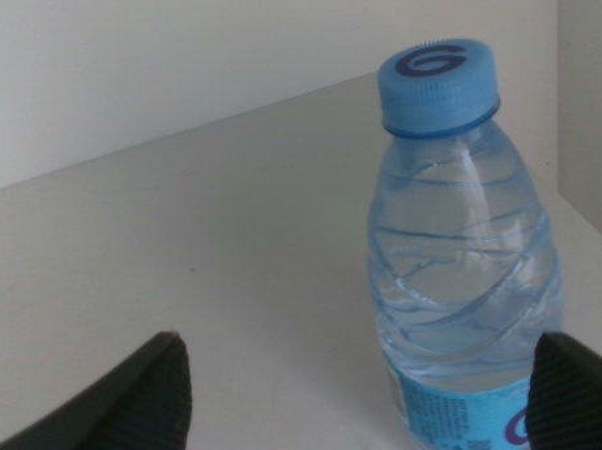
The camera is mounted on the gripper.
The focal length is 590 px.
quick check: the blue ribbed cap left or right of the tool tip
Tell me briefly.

That's right.

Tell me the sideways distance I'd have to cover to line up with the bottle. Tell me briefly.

For the bottle: 32mm right.

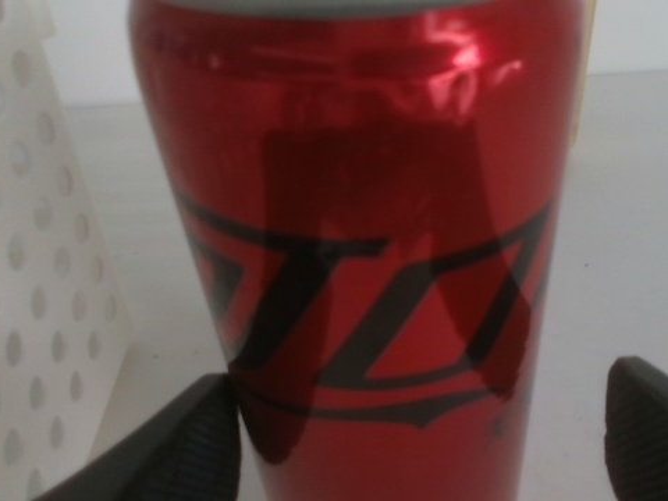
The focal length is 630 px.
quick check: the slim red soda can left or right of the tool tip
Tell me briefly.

That's left.

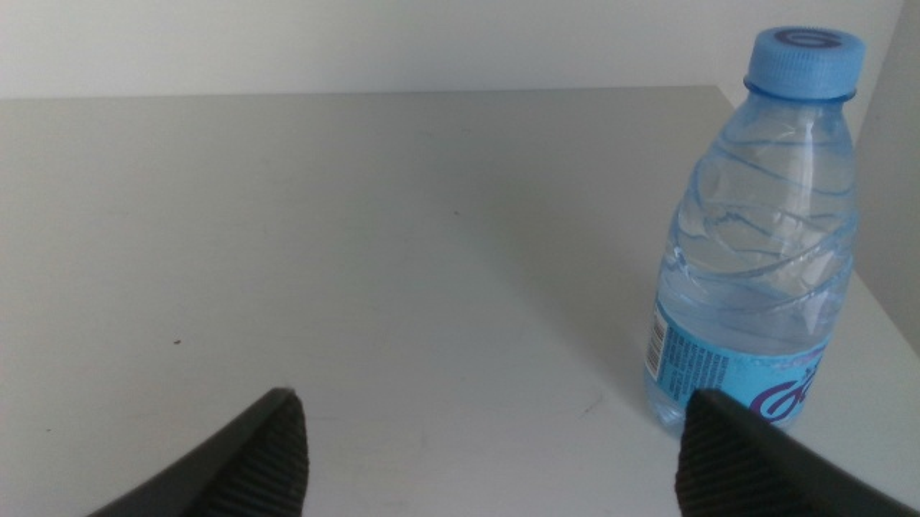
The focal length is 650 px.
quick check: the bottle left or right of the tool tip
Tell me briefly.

That's right.

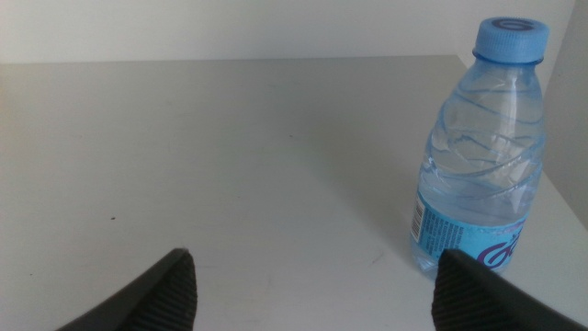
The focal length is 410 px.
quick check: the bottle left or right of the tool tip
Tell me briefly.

That's right.

